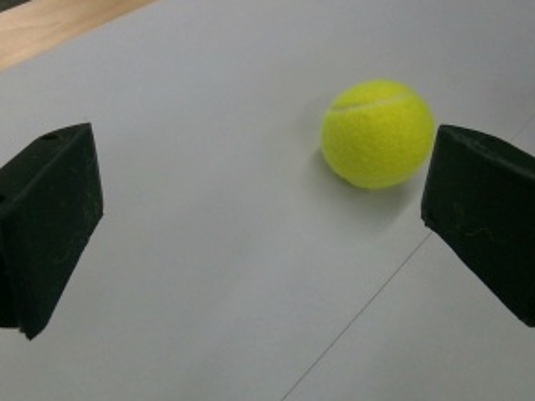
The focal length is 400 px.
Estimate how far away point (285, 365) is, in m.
0.202
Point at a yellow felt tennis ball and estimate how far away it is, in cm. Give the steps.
Location: (379, 120)
Edge pixels: (336, 173), (416, 94)
Size in pixels = √((416 − 336)² + (173 − 94)²) = 112 px
Physical size ≈ 6.4 cm
Depth = focal length × physical size / size in pixels = 400 × 6.4 / 112 = 22.9 cm
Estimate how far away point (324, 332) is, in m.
0.213
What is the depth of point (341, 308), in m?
0.221
